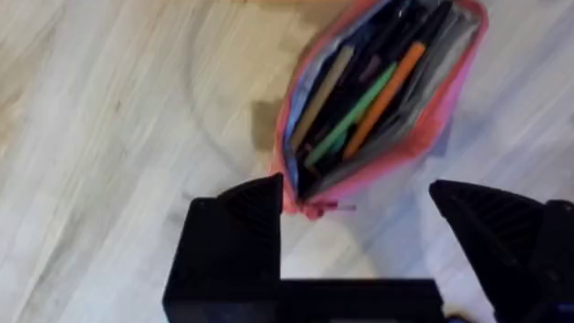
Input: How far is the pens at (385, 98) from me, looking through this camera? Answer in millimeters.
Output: 266 mm
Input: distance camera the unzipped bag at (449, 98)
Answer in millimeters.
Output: 235 mm
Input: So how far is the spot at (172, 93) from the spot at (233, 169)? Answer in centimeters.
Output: 9.5 cm
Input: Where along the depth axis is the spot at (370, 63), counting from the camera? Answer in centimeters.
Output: 25.9 cm
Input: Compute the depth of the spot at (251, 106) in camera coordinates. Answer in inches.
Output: 12.7 in
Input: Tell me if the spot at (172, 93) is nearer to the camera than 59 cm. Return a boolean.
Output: true
